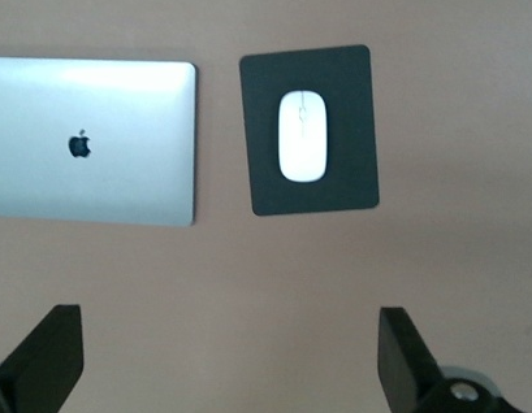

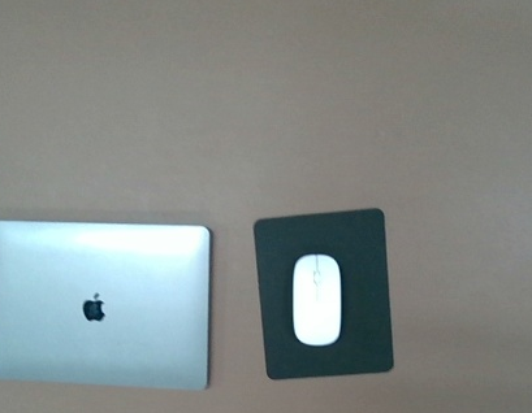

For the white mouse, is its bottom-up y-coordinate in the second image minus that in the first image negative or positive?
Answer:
Negative.
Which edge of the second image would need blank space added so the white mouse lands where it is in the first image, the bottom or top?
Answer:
Bottom.
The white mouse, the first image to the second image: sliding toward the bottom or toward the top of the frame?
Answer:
Toward the bottom.
